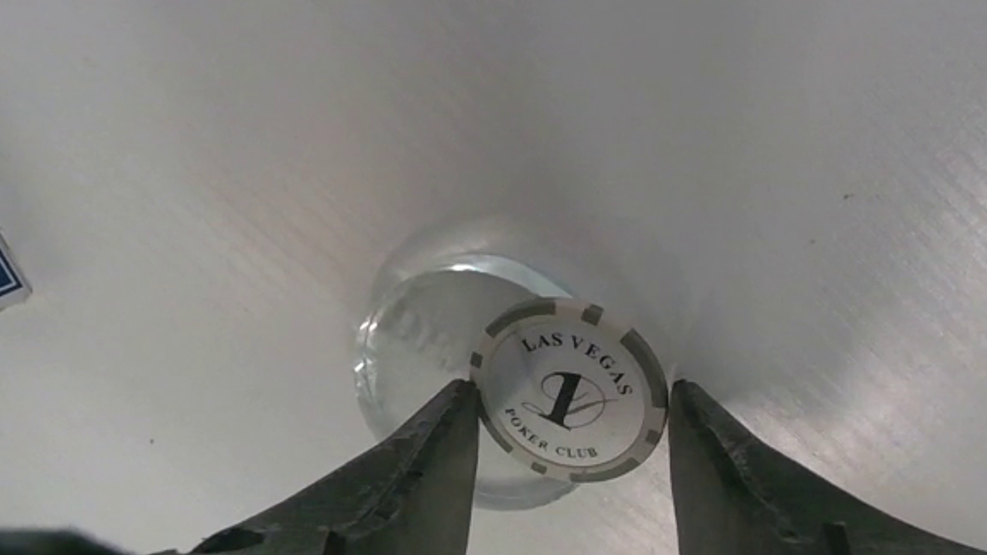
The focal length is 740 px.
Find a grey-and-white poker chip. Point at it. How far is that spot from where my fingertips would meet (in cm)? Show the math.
Where the fingertips would meet: at (574, 392), depth ≈ 14.9 cm
Grey-and-white poker chip: at (568, 375), depth ≈ 14.5 cm
Forward = object depth - fingertip depth = 14.5 - 14.9 = -0.4 cm
Right of the fingertips ≈ -0.1 cm
Down from the fingertips ≈ -0.4 cm
Distance = sqrt(forward^2 + right^2 + down^2) = sqrt((-0.4)^2 + (-0.1)^2 + (-0.4)^2) = 0.6 cm
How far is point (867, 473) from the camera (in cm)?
14.9
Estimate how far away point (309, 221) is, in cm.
15.8
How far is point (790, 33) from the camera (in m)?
0.121
